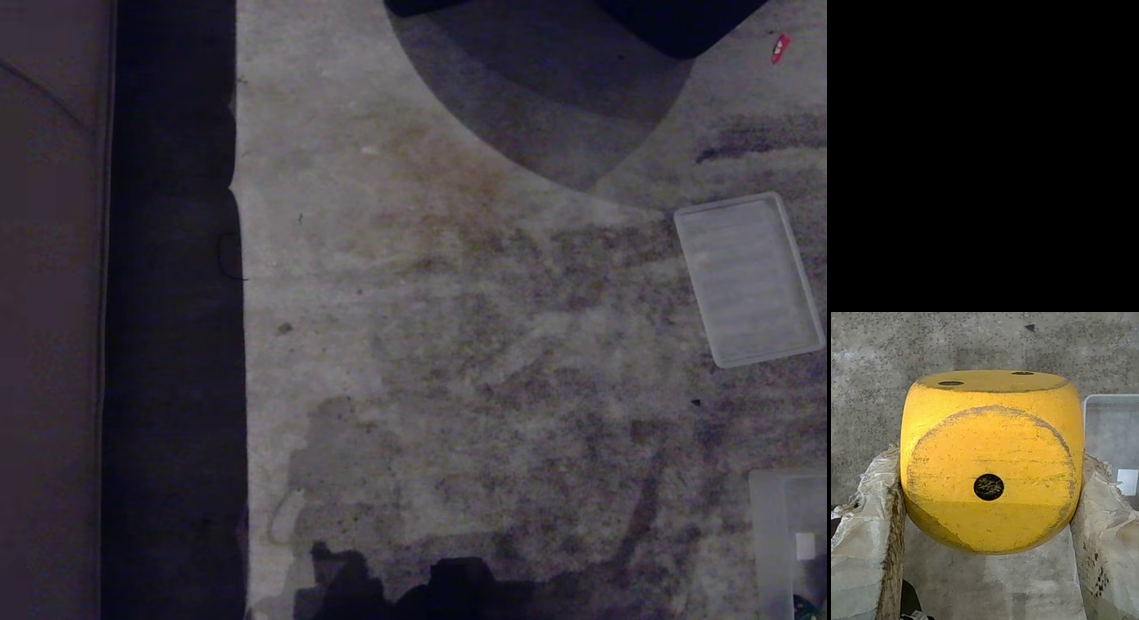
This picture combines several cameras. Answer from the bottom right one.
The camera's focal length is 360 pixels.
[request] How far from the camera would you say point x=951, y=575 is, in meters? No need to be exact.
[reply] 0.58 m.
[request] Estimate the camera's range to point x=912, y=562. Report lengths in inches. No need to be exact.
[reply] 23 in.
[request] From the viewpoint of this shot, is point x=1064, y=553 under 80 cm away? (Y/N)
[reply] Y.
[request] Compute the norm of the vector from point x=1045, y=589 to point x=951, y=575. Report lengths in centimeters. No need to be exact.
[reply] 16 cm.
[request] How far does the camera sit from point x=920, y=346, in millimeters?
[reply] 525 mm.
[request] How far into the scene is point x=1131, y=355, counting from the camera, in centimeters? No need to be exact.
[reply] 54 cm.
